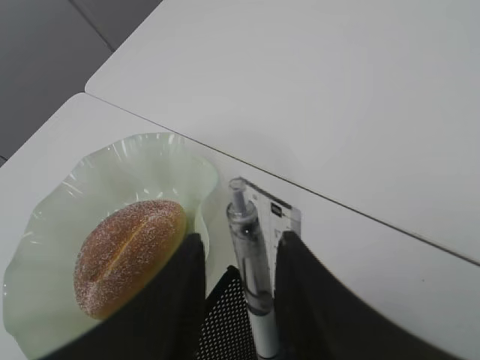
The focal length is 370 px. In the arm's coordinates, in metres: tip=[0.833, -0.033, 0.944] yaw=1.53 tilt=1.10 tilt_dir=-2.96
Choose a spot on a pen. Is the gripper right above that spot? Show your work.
Pen: at (251, 266)
Spot straight below the gripper: (238, 242)
Gap right in the picture ≈ 0.005 m
Gap up in the picture ≈ -0.010 m
Picture right, in the arm's axes = (cos(yaw), sin(yaw)) = (cos(1.53), sin(1.53)) = (0.041, 0.999)
Picture up, in the arm's axes = (-sin(yaw), cos(yaw)) = (-0.999, 0.041)
Move = gap right · picture right + gap up · picture up = 0.005 · (0.041, 0.999) + (-0.010) · (-0.999, 0.041) = (0.010, 0.005) m
Goal = tip + move = (0.833, -0.033) + (0.010, 0.005) = (0.843, -0.028) m
Distance to move = √(0.010² + 0.005²) = 0.011 m
Lined up (within 0.02 m)? 0.011 < 0.02, so yes
